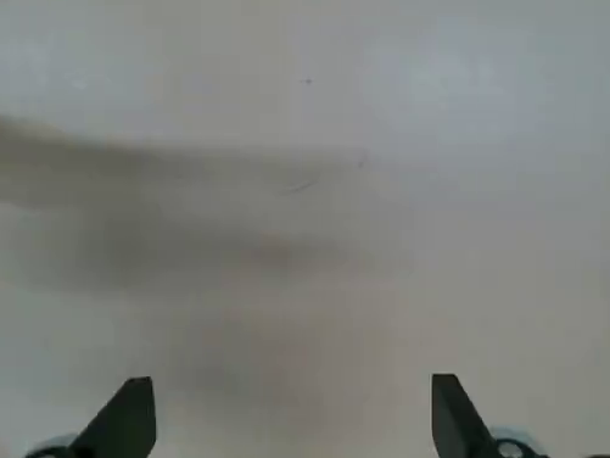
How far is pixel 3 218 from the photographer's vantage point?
0.57 m

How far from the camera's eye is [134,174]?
0.53 metres

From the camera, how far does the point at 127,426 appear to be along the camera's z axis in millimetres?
126

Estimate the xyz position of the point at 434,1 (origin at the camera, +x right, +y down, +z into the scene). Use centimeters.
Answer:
(12.7, -22.4, 45.1)

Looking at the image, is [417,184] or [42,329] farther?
[42,329]

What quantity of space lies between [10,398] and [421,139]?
0.60 m

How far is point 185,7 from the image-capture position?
48.6cm

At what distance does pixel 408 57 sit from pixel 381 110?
0.06 meters

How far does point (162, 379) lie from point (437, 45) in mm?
493

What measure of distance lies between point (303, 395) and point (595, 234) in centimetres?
36.9

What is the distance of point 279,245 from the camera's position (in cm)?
52.8

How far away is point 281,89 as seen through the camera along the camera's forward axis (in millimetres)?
491

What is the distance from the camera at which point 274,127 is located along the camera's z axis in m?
0.50

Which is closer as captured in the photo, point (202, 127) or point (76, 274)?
point (202, 127)

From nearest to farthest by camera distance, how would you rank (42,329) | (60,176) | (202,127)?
1. (202,127)
2. (60,176)
3. (42,329)

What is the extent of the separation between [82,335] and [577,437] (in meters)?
0.59

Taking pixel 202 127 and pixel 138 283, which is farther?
pixel 138 283

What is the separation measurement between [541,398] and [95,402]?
1.750 feet

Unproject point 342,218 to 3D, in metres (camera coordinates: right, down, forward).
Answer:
(0.041, -0.012, 0.511)

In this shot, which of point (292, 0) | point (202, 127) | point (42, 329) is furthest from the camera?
point (42, 329)

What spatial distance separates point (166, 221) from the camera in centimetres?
54.0

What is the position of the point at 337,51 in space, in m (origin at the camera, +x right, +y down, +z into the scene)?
(0.034, -0.181, 0.475)

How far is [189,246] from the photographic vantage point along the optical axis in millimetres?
543
